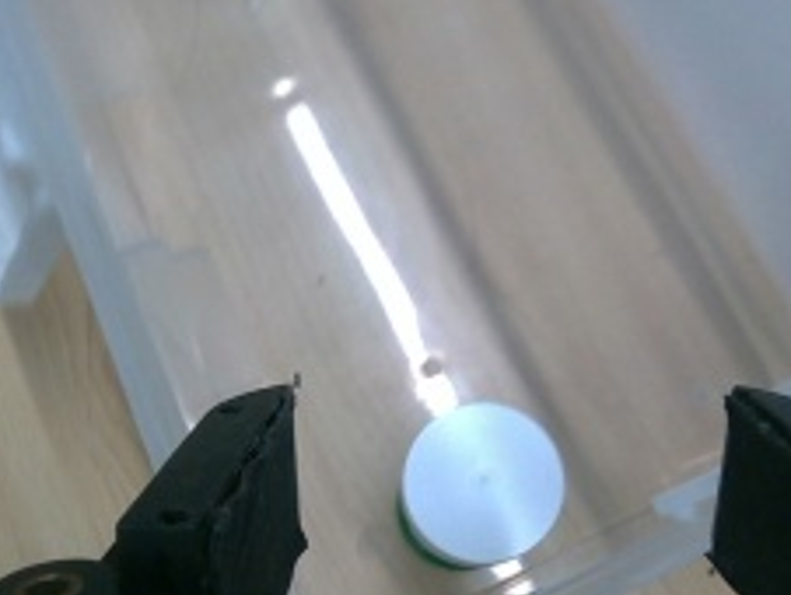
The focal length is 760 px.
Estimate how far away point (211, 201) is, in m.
0.26
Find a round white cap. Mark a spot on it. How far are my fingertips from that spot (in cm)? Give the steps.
Where the fingertips would meet: at (502, 450), depth ~ 11.2 cm
Round white cap: at (484, 470), depth ~ 19.3 cm
Forward = object depth - fingertip depth = 19.3 - 11.2 = 8.1 cm
Right of the fingertips ~ 0.2 cm
Down from the fingertips ~ 1.1 cm
Straight-line distance = sqrt(forward**2 + right**2 + down**2) = sqrt(8.1**2 + 0.2**2 + 1.1**2) = 8.2 cm
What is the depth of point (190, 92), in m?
0.27
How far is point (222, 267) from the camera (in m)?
0.26
